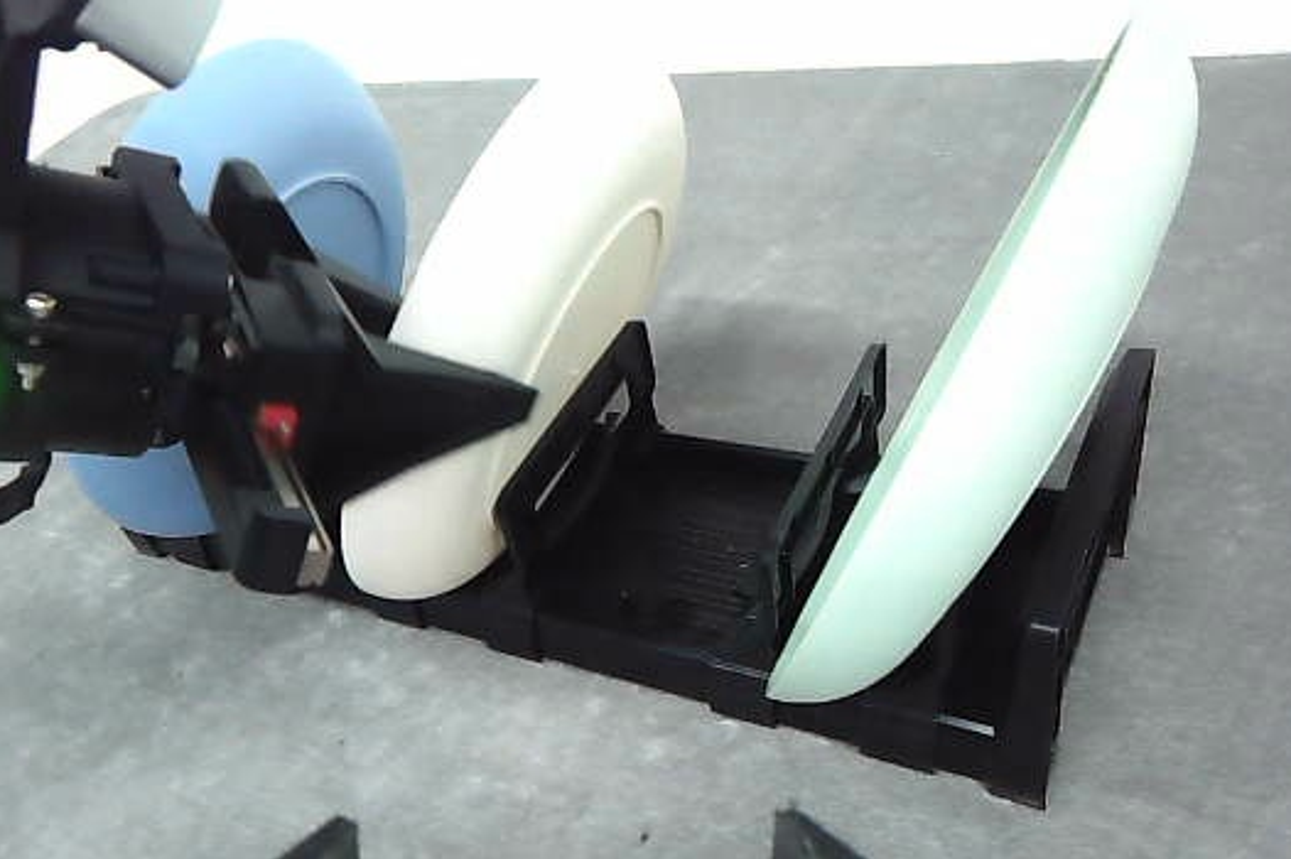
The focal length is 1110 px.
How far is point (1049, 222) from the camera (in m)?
0.215
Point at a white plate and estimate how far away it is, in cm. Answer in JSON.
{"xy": [543, 258], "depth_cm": 29.8}
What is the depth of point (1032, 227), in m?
0.217
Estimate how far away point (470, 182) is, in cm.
28.9
